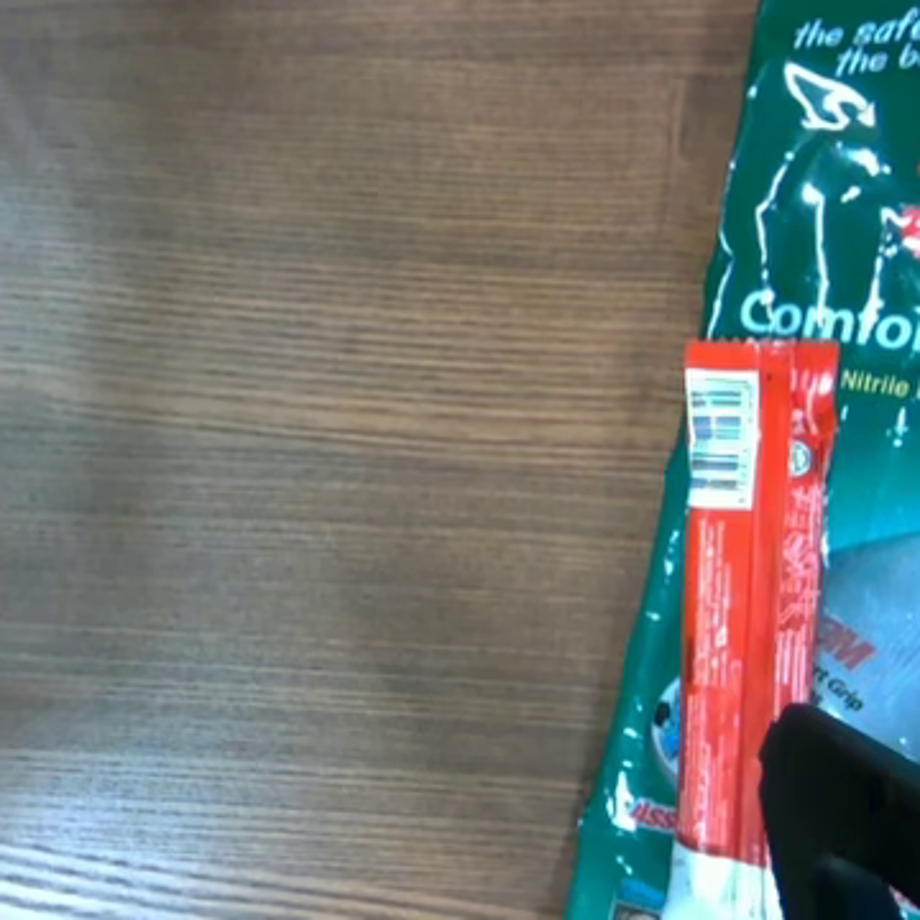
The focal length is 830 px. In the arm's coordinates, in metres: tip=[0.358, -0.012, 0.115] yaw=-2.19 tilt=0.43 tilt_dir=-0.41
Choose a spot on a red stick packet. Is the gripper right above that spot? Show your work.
Red stick packet: pixel (760, 384)
Going straight down, the gripper lands at: (380, 574)
Error right in the picture ~ 0.087 m
Error up in the picture ~ 0.050 m
Picture right, in the arm's axes = (cos(yaw), sin(yaw)) = (cos(-2.19), sin(-2.19)) = (-0.580, -0.814)
Picture up, in the arm's axes = (-sin(yaw), cos(yaw)) = (0.814, -0.580)
Move = error right * picture right + error up * picture up = 0.087 * (-0.580, -0.814) + 0.050 * (0.814, -0.580) = (-0.010, -0.100) m
New position = tip + move = (0.358, -0.012) + (-0.010, -0.100) = (0.348, -0.112) m
Length of the move = sqrt((-0.010)**2 + (-0.100)**2) = 0.100 m
Lined up (within 0.02 m)? 0.100 >= 0.02, so no
